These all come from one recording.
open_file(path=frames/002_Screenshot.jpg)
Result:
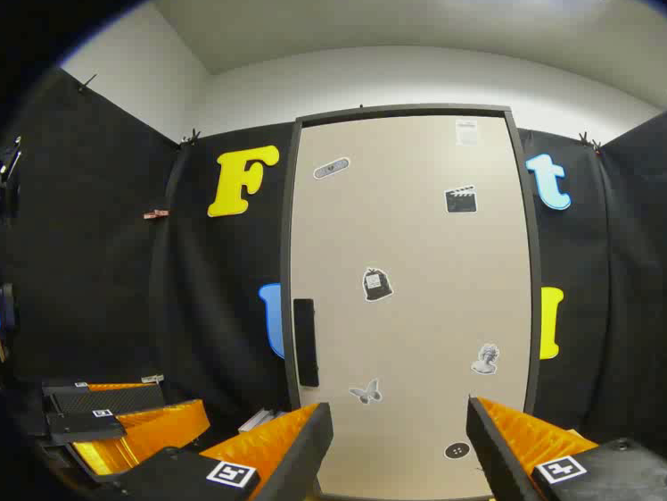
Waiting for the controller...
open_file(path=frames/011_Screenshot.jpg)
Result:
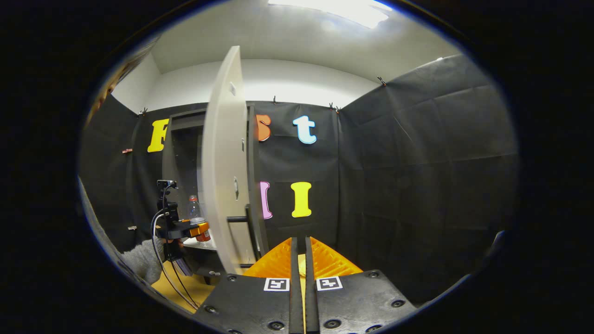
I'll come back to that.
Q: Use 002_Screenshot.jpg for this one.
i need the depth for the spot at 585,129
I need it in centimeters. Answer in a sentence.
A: The depth is 85.9 centimetres.
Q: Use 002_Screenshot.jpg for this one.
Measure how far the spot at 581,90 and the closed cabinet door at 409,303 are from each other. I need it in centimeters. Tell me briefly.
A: Roughly 175.2 centimetres.
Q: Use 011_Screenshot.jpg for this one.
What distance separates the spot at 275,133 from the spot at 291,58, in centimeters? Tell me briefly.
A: Best guess: 121.6 centimetres.
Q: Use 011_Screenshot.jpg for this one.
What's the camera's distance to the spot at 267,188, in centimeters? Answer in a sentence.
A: That's 100.7 centimetres.
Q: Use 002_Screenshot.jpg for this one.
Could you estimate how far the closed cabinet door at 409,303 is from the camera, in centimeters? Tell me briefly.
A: Approximately 38.1 centimetres.
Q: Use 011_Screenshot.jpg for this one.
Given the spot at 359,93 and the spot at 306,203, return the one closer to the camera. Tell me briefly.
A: The spot at 306,203, it seems.
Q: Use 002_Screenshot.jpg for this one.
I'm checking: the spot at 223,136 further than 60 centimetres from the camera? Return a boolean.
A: True
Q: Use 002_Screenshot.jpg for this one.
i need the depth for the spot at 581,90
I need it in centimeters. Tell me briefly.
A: Approximately 90.4 centimetres.
